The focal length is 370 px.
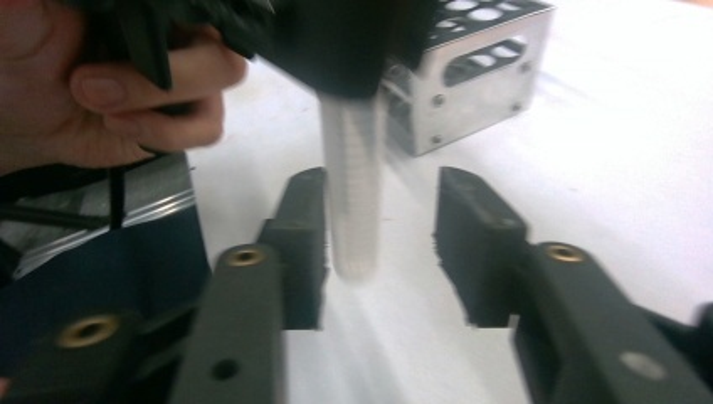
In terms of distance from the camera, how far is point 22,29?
121mm

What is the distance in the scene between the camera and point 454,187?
92mm

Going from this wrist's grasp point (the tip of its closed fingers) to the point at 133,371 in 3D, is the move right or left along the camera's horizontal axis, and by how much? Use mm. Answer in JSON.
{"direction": "left", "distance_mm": 43}

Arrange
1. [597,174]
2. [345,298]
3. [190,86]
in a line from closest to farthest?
1. [190,86]
2. [345,298]
3. [597,174]

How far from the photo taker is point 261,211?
240mm

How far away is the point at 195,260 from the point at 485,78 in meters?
0.240

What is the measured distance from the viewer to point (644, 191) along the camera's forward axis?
0.685 feet

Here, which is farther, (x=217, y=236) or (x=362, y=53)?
(x=217, y=236)

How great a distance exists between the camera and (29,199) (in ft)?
4.269

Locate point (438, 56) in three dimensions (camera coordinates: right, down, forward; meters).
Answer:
(0.047, -0.084, 0.211)

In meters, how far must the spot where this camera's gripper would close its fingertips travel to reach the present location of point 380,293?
0.085

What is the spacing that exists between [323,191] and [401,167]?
0.486ft

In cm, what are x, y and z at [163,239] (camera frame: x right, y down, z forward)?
(-15.8, 3.2, 30.0)

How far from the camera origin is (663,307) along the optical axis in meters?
0.163

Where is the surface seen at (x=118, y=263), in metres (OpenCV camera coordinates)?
(-0.188, 0.049, 0.287)

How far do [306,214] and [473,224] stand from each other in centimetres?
3.7

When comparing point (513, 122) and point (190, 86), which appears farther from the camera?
point (513, 122)

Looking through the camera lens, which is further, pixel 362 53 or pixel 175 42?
pixel 175 42

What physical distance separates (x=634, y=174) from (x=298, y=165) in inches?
8.48

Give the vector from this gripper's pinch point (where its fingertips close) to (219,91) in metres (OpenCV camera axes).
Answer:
(-0.068, -0.054, 0.045)

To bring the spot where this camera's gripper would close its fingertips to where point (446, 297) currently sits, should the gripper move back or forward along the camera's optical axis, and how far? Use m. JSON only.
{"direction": "forward", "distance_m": 0.069}

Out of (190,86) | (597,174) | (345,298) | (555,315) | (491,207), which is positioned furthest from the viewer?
(597,174)

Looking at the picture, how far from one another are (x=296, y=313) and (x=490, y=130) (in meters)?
0.228

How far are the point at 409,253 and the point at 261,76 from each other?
0.262m

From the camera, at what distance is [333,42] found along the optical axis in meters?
0.069

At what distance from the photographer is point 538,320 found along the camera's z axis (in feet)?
0.219

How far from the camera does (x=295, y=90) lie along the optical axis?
345mm
